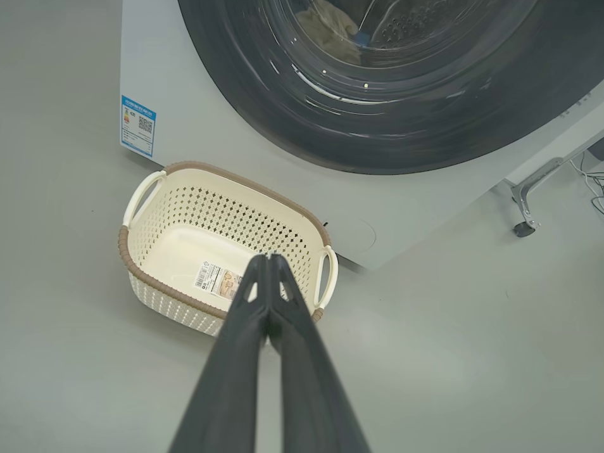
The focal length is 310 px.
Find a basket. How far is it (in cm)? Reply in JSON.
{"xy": [210, 219], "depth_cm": 56.9}
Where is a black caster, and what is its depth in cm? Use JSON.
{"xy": [523, 230], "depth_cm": 104.5}
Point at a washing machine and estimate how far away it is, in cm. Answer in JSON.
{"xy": [377, 102], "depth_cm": 40.1}
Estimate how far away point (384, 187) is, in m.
0.497
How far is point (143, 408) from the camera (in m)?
0.404
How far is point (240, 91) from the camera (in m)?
0.407
